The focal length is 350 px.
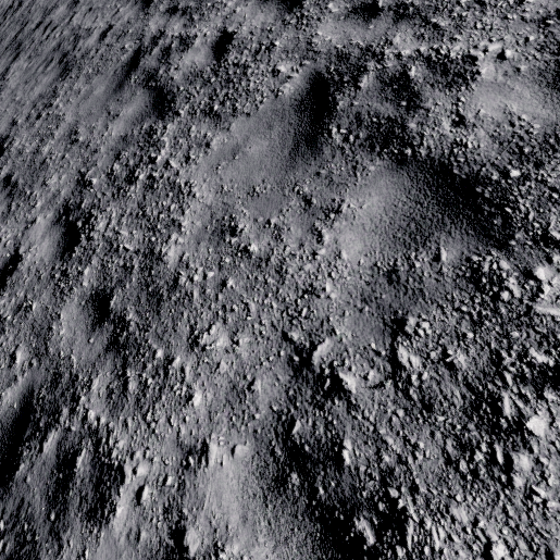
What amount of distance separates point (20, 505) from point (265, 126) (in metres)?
3.85

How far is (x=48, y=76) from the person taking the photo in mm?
7361

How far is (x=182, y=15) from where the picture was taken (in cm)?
587

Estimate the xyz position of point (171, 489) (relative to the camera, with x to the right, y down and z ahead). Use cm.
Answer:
(-69, 132, 213)

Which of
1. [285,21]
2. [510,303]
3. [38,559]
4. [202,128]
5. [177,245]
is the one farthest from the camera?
[285,21]

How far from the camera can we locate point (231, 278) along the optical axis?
2.77m

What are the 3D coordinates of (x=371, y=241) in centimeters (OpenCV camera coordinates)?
(63, -26, 245)

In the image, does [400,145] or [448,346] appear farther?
[400,145]

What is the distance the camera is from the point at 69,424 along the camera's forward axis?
2.68 metres

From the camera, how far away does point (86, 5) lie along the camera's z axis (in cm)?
875

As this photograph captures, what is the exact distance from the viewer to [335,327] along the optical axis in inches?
88.5

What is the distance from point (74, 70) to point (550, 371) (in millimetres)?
8775

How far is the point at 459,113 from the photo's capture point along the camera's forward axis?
8.85ft

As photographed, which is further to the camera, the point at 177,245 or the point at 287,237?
the point at 177,245

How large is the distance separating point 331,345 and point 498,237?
1183 millimetres

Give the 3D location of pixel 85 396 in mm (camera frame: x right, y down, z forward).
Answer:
(-1593, 952, 2751)

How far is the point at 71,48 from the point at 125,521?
371 inches

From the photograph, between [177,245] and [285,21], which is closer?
[177,245]

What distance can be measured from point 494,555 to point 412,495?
354 millimetres

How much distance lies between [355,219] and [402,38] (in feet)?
6.77

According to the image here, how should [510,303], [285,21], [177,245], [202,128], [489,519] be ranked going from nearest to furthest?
[489,519] < [510,303] < [177,245] < [202,128] < [285,21]

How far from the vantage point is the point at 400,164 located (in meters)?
2.67

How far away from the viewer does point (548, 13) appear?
2842 millimetres
